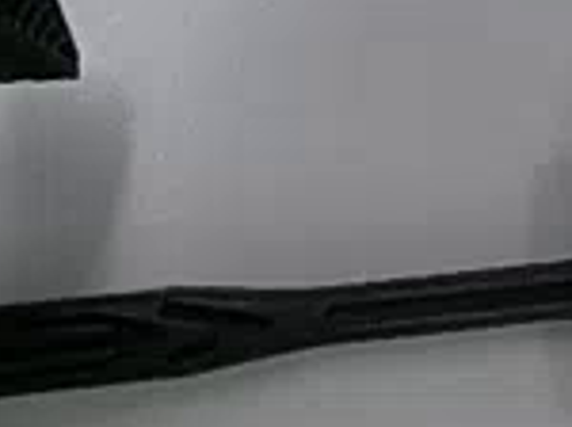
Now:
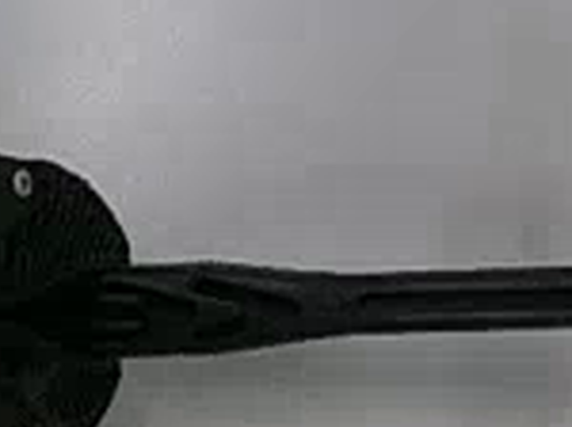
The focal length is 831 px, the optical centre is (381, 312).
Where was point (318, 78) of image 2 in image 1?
[316, 59]
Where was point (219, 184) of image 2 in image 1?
[207, 175]
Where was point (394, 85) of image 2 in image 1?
[398, 68]
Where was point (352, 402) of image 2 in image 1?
[348, 409]
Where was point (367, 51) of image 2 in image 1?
[370, 30]
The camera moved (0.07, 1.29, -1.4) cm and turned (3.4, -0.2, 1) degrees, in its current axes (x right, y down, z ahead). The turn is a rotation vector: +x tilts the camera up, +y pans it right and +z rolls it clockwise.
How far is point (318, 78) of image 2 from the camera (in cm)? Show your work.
Match in image 1: (316, 59)
Lens distortion: small
With the camera's turn undone = (316, 59) rotated by (-3.4, 0.2, -1) degrees = (316, 113)
Parallax in y = 113 - 78 = 35 px
Pixels from centre = 113 - 312 = -199 px
Depth = (focal length * move down - pixels from centre * move ahead) / parallax = (831 * 1.29 - (-199) * (-1.4)) / 35 = (1071.99 - 278.6) / 35 = 793.39 / 35 = 22.7 cm
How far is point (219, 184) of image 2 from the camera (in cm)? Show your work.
Match in image 1: (207, 175)
Lens distortion: small
With the camera's turn undone = (207, 175) rotated by (-3.4, 0.2, -1) degrees = (209, 228)
Parallax in y = 228 - 184 = 44 px
Pixels from centre = 228 - 312 = -84 px
Depth = (focal length * move down - pixels from centre * move ahead) / parallax = (831 * 1.29 - (-84) * (-1.4)) / 44 = (1071.99 - 117.6) / 44 = 954.39 / 44 = 21.7 cm
